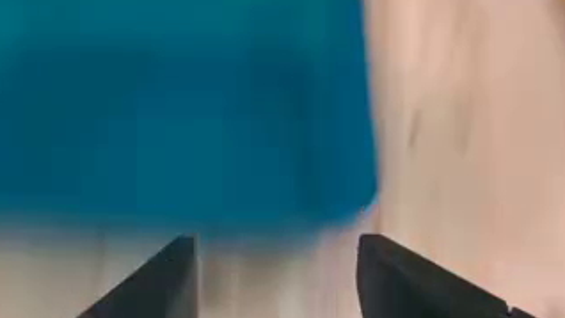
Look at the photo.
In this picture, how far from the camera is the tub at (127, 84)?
27.8 cm
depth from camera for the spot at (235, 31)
29.3 cm
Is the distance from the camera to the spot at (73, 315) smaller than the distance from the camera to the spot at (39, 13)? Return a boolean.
true
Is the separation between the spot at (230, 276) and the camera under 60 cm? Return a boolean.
true
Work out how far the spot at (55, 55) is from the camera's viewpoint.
27.8 cm
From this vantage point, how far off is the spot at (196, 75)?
28.5 cm
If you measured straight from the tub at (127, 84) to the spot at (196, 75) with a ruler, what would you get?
3.5 cm
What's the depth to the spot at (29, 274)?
23.9 cm
